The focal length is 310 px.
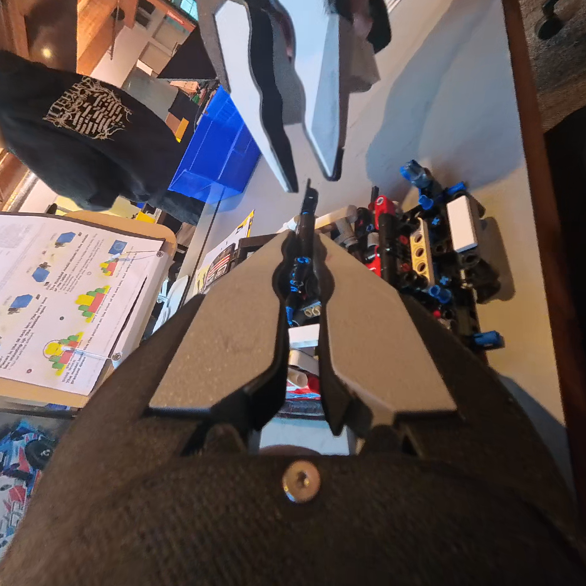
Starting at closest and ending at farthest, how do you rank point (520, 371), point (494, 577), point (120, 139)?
point (494, 577)
point (520, 371)
point (120, 139)

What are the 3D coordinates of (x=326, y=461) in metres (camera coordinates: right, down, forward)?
(0.006, 0.028, 0.055)

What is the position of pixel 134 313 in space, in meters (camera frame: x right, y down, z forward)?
(-0.264, 0.031, 0.536)

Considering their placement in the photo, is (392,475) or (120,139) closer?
(392,475)

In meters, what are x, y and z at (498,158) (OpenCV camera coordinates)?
(0.103, -0.068, 0.145)

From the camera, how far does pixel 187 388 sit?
72 mm

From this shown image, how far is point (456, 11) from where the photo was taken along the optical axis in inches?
8.25

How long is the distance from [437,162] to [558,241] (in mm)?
83

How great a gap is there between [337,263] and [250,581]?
8.2 centimetres

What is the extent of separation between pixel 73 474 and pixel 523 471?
0.258 feet

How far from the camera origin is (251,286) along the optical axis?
9.9cm

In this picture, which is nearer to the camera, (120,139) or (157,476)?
(157,476)

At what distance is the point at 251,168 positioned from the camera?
1.774ft

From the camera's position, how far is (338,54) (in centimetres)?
12.1

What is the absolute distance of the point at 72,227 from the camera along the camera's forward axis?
0.608 meters

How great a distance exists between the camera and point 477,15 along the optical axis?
7.41 inches

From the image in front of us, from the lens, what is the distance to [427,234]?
0.145 metres

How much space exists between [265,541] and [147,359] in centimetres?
4.8

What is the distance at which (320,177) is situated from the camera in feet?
1.005

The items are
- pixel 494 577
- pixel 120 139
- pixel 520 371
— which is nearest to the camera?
pixel 494 577

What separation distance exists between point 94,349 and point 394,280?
21.16 inches

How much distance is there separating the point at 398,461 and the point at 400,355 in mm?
27
